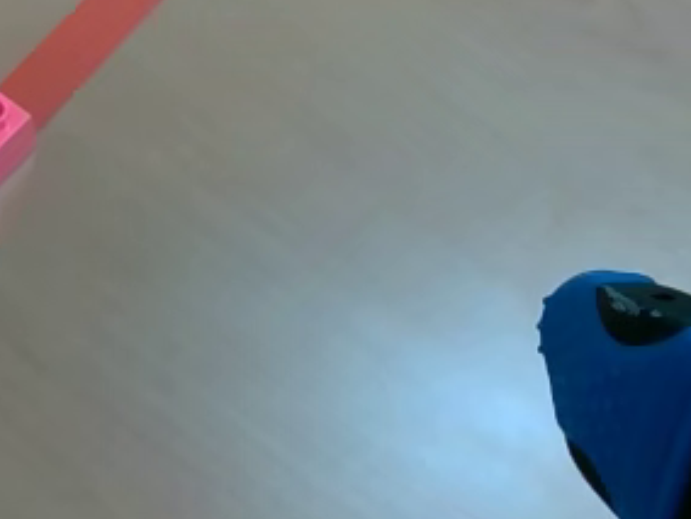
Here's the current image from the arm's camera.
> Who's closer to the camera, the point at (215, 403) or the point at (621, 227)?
The point at (215, 403)
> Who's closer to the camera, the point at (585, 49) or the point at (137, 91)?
The point at (137, 91)
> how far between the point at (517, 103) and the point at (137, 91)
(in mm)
Roughly 128 millimetres
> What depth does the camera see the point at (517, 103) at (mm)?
Roughly 331 millimetres
